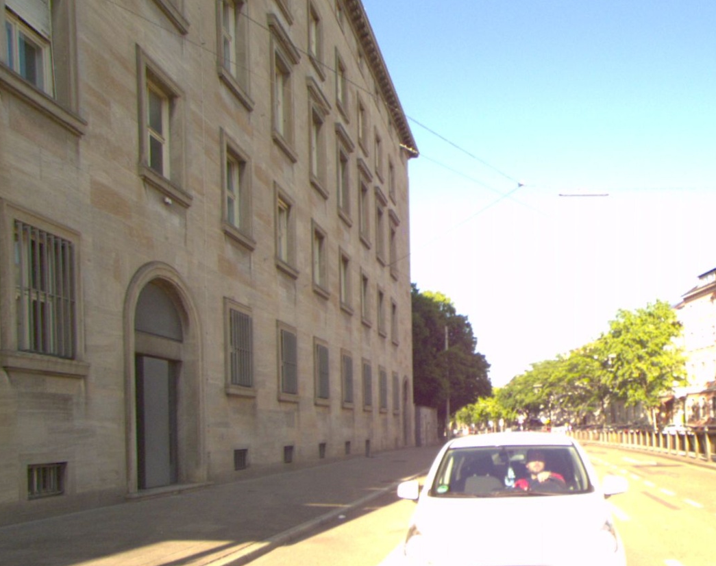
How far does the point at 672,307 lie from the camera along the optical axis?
2528 inches

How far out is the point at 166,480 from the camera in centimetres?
1426

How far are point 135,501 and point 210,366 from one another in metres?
4.30

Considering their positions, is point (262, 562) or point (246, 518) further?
point (246, 518)

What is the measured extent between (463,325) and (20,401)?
5247 centimetres

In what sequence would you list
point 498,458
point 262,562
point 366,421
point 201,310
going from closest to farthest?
point 498,458, point 262,562, point 201,310, point 366,421

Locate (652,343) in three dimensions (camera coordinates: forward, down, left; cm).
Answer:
(5842, 526, -2943)

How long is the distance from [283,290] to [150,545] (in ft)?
41.0

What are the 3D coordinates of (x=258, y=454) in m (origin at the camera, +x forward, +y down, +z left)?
(17.97, 4.74, 2.65)

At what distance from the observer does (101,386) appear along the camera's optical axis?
1238 centimetres

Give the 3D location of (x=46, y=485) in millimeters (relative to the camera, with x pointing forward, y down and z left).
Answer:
(11088, 3308, 4806)

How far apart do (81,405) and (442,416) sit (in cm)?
5550

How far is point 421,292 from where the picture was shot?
5906 centimetres

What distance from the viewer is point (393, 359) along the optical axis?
35.9 m

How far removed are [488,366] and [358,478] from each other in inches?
1767

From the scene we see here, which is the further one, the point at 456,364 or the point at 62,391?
the point at 456,364

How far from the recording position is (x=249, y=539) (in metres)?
9.26

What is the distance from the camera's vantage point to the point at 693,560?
6.11 m

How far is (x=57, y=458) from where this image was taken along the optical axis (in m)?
11.1

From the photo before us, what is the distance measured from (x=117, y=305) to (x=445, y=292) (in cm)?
5168

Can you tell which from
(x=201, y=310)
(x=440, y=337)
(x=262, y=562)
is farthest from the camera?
(x=440, y=337)

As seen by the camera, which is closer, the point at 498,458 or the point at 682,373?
the point at 498,458

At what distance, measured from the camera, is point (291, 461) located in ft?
67.0
